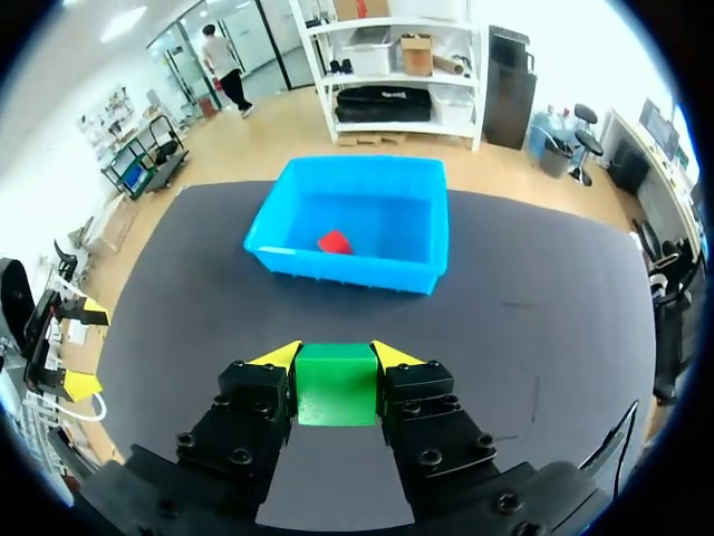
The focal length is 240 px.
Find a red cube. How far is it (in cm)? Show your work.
Position in the image: (331, 241)
Endpoints: (318, 242), (348, 242)
Size in pixels = 348 - 318 = 30 px
True size ~ 3.7 cm
Distance from the camera = focal length * true size / size in pixels = 240 * 3.7 / 30 = 29.6 cm
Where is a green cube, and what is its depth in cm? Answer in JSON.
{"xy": [336, 383], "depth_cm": 8.8}
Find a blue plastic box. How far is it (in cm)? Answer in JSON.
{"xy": [334, 271], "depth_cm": 26.5}
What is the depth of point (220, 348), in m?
0.275
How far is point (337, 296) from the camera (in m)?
0.289
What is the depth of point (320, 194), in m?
0.373
